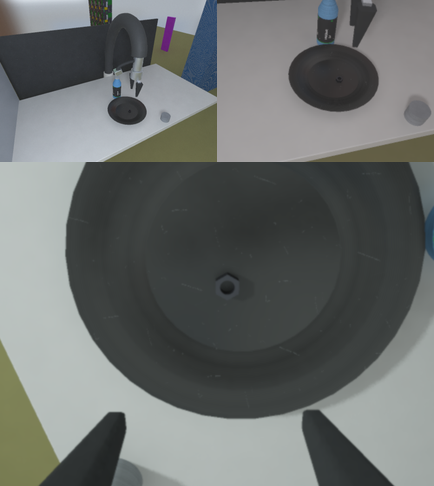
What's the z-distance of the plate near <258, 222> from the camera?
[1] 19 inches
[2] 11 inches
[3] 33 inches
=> [2] 11 inches
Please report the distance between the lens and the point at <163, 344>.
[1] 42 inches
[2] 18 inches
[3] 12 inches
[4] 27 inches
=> [3] 12 inches
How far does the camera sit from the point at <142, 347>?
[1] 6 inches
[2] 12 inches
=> [2] 12 inches
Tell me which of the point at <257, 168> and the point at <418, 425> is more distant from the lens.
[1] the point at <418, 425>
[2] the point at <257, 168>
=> [1] the point at <418, 425>
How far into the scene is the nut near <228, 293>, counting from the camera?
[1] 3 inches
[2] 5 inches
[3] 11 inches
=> [3] 11 inches
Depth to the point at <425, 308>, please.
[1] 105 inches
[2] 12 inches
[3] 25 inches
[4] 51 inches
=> [2] 12 inches
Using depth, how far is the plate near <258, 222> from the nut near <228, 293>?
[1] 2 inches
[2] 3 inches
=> [1] 2 inches
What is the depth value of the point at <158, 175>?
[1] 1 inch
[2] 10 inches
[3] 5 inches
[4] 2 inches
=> [2] 10 inches
